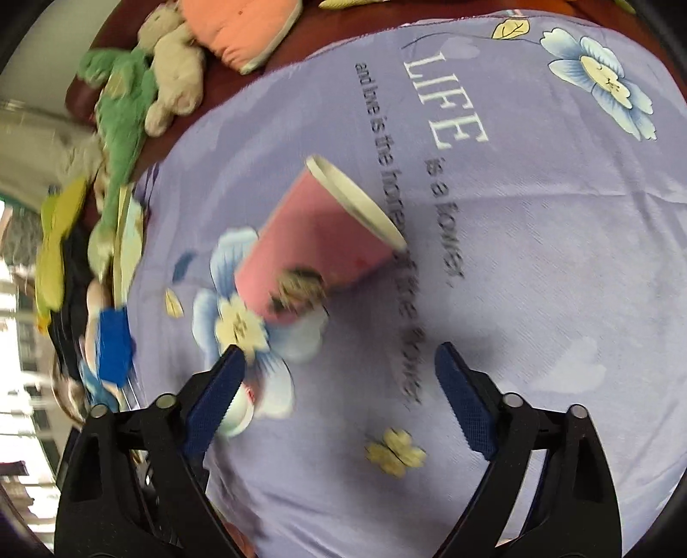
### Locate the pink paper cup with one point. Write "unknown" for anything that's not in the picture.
(x=318, y=241)

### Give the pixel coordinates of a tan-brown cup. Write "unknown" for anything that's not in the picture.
unknown

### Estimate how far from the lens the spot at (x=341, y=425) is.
about 16.8 centimeters

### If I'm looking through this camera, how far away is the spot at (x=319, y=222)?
about 11.5 centimeters

